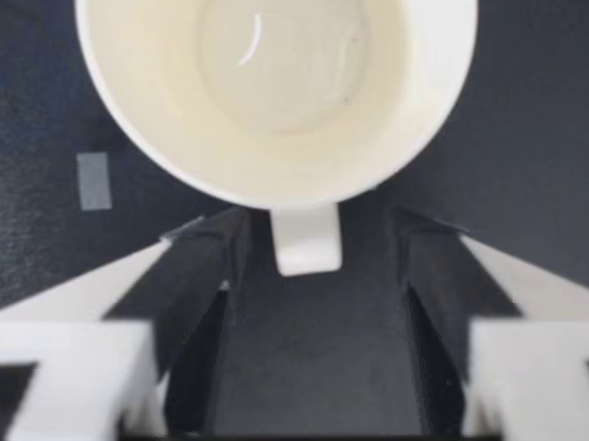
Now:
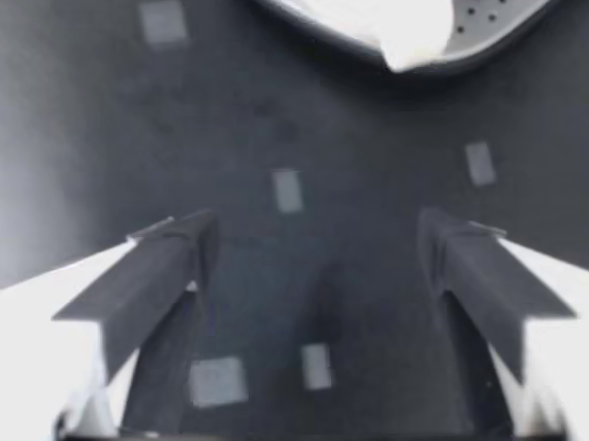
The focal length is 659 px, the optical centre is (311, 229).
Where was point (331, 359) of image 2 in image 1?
[115, 174]
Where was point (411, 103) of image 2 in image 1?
out of view
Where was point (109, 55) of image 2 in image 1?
out of view
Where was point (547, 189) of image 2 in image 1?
out of view
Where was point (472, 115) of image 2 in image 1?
out of view
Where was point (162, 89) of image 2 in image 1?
out of view
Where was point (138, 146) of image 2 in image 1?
out of view
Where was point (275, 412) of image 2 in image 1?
[39, 237]
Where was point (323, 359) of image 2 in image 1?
[104, 173]
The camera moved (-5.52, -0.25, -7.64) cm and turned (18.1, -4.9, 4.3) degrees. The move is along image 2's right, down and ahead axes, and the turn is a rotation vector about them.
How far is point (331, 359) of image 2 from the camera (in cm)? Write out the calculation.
In image 1: (115, 174)
Lens distortion: small
Without the rotation = (115, 174) rotated by (-18.1, 4.9, -4.3) degrees = (175, 397)
Shift in x = 175 − 331 = -156 px
Pixels from centre = 175 − 311 = -136 px
Depth = (focal length × move right − pixels from centre × move ahead) / shift = (659 × (-5.52) − (-136) × (-7.64)) / (-156) = (-3637.68 − 1039.04) / (-156) = -4676.72 / (-156) = 30.0 cm
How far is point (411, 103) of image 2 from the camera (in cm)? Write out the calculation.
In image 1: out of view, so can't triangulate
Depth by eye ≈ 31.0 cm
